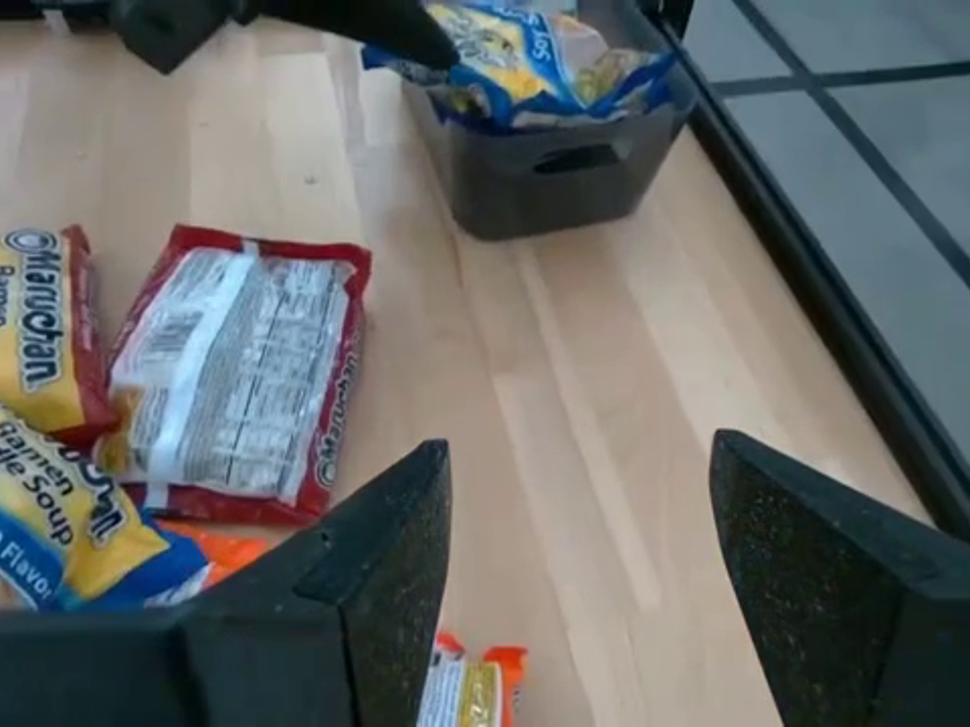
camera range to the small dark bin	336 millimetres
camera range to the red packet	290 millimetres
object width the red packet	105 millimetres
